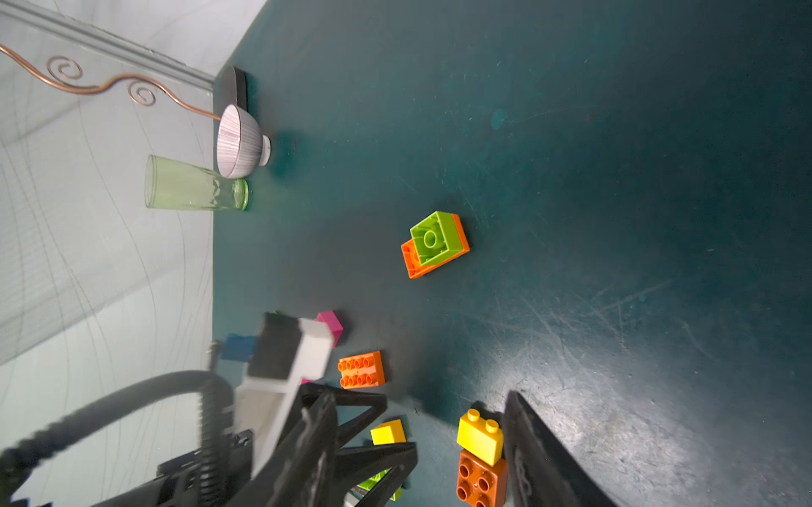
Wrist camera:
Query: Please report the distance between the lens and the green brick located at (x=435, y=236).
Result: Approx. 0.230 meters.
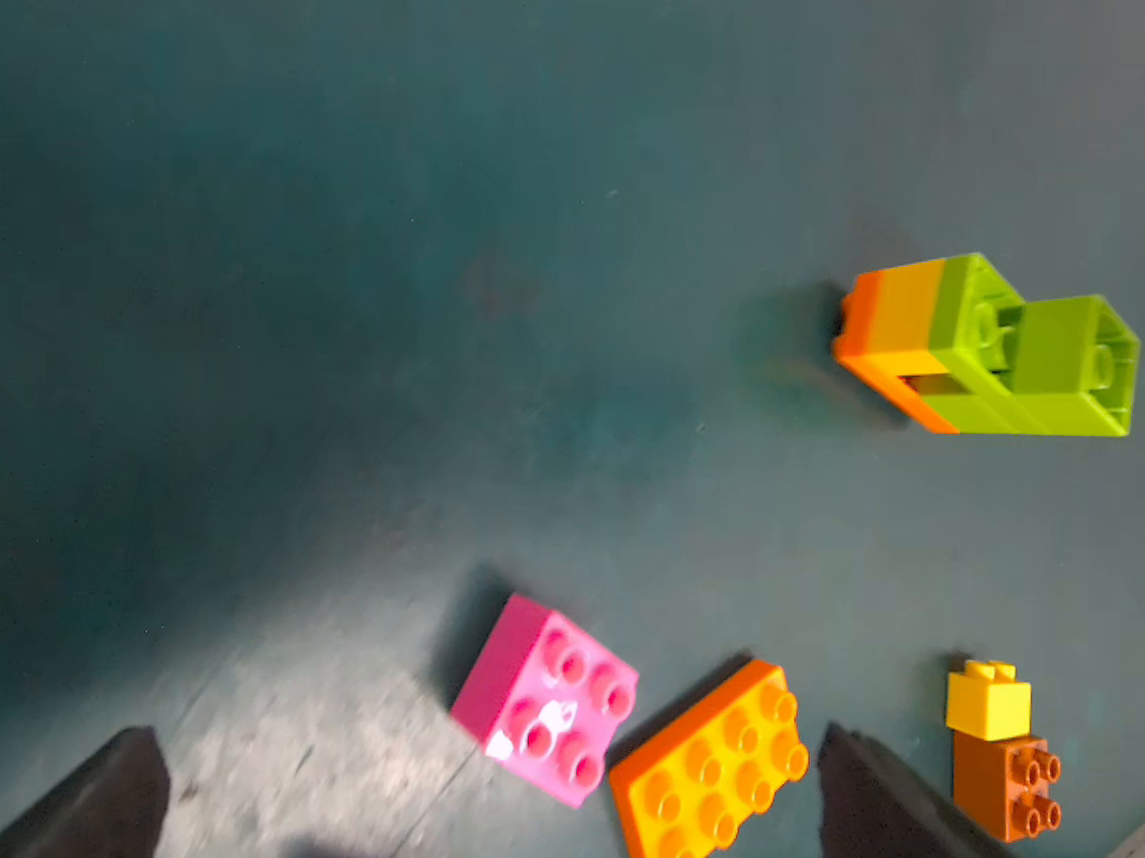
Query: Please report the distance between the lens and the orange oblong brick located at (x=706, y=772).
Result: Approx. 0.183 meters.
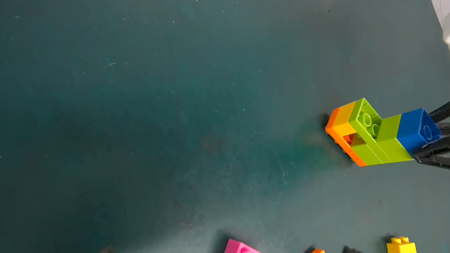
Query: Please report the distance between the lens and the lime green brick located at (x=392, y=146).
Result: Approx. 0.221 meters.
